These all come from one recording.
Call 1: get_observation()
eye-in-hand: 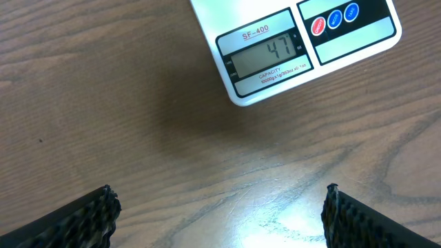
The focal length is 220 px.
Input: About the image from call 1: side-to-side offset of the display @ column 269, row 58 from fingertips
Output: It comes to 1.6 inches to the right.
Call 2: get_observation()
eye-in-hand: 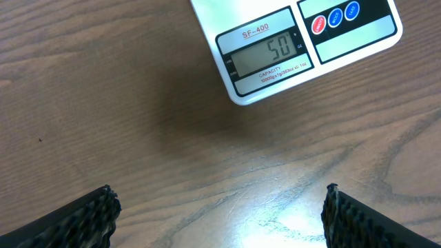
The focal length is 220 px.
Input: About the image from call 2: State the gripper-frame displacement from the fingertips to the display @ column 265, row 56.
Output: It needs 1.5 inches to the right, 1.6 inches up and 4.7 inches forward.
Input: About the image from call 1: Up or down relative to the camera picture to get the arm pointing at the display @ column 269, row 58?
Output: Camera frame says up.
